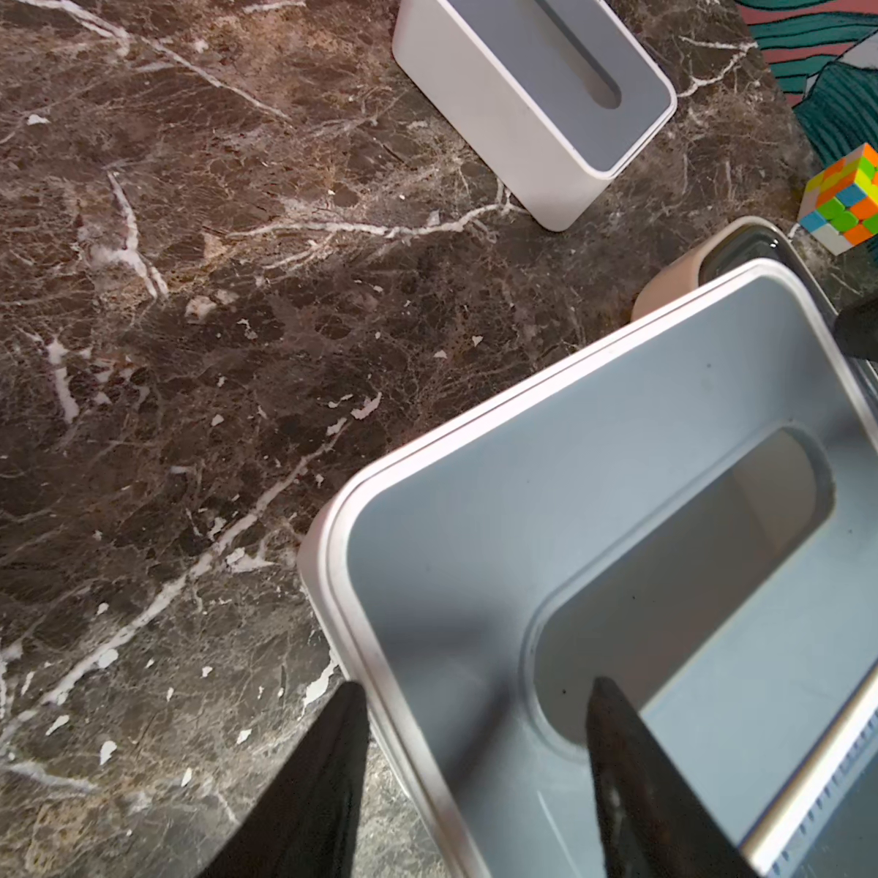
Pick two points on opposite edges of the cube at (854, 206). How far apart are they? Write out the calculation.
Actual span ≈ 7.3 cm
Endpoints: (828, 167), (873, 235)
Span in the image = √((873 - 828)² + (235 - 167)²) = 82 px
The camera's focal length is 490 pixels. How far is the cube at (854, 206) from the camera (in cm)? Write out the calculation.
Distance = focal length × actual span / span in the image = 490 × 7.3 / 82 = 43.6 cm
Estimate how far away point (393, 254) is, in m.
0.317
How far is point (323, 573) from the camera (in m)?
0.095
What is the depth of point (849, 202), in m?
0.446
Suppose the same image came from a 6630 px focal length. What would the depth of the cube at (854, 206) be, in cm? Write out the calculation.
Distance = focal length × actual span / span in the image = 6630 × 7.3 / 82 = 590.2 cm
